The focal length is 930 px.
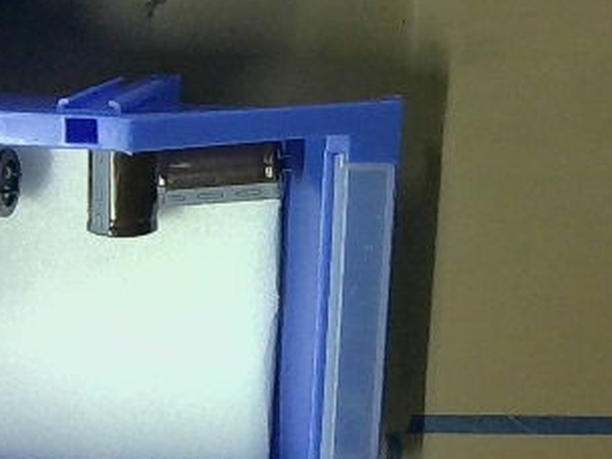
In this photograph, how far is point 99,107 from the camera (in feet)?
1.086

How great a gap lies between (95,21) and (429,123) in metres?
0.164

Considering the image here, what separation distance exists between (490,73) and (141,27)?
16.5 cm

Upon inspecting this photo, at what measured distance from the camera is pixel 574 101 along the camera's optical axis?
43.3 cm

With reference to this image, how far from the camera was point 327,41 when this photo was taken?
43.3cm

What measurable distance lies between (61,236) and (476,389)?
214 millimetres

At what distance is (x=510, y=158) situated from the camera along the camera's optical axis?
44.2cm

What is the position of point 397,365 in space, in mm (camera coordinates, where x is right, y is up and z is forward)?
(46, -68, 472)

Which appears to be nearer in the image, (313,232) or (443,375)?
(313,232)

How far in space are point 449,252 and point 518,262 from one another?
3.4 centimetres

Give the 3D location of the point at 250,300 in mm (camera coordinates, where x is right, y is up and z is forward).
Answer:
(-25, -32, 432)

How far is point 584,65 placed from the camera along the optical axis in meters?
0.428

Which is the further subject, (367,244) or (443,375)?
(443,375)

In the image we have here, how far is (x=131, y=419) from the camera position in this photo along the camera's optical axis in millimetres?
449

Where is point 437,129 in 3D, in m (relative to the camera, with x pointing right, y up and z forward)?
(0.063, 0.048, 0.440)

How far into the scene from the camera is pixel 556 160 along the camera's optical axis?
1.445 feet

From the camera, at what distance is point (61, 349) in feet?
1.452

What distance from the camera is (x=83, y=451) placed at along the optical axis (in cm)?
45.4

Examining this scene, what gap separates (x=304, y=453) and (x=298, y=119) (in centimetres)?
15.1

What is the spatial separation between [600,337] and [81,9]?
11.72 inches

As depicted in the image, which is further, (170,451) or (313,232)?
(170,451)
